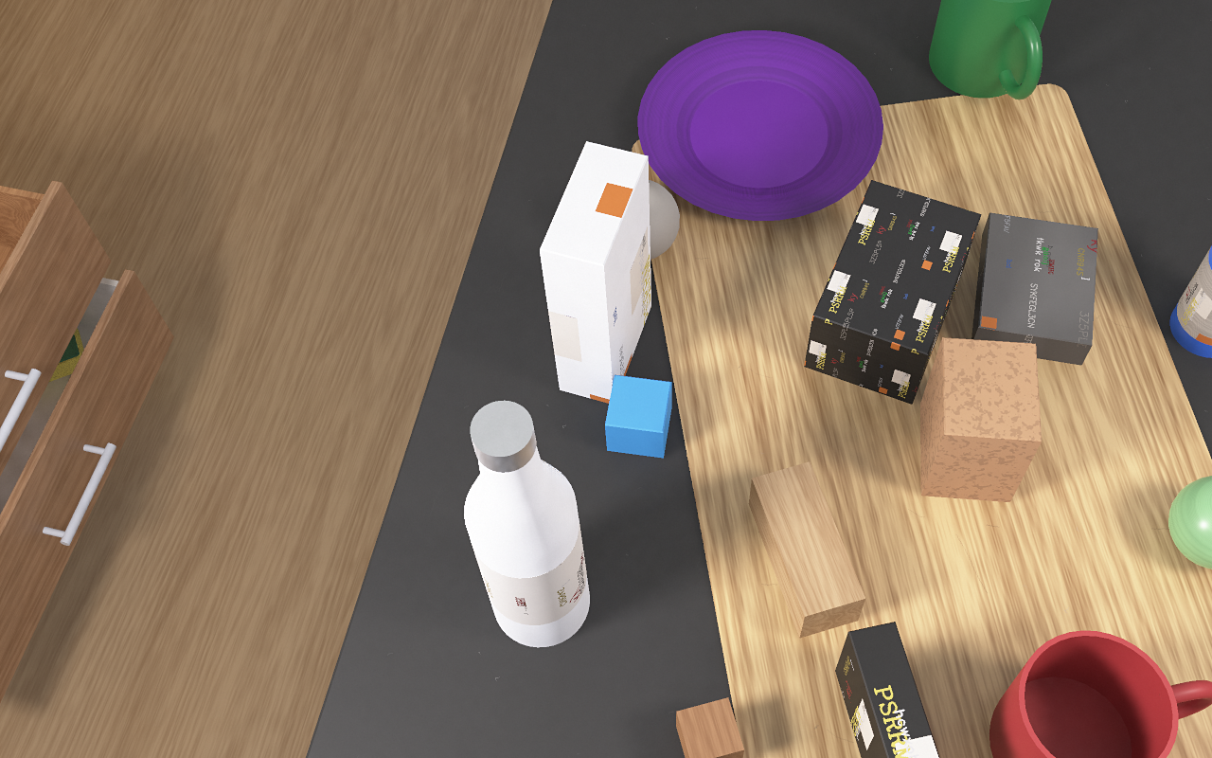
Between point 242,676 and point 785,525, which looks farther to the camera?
point 242,676

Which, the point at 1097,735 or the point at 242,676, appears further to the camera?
the point at 242,676

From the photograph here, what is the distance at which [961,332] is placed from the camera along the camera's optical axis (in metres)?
0.93

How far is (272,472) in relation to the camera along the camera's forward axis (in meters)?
1.88

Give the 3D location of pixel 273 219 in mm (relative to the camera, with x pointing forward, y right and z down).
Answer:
(2089, -505, -242)

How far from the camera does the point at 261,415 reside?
1922mm

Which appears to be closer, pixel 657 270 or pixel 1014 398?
pixel 1014 398

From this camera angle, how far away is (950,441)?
80.5 centimetres

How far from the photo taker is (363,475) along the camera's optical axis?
1.87 meters

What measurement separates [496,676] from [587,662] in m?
0.06

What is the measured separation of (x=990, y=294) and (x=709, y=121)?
0.820 ft

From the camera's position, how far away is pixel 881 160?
39.58 inches

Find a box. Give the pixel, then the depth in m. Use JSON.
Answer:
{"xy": [890, 291], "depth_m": 0.872}

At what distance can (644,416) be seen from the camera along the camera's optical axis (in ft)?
2.85

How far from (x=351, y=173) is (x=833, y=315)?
4.587 ft

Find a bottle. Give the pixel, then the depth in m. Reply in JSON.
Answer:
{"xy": [525, 531], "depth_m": 0.702}

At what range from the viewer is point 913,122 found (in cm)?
102.1

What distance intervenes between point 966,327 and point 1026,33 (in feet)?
0.69

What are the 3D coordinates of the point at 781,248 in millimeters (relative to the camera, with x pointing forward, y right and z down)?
(971, 124, -92)
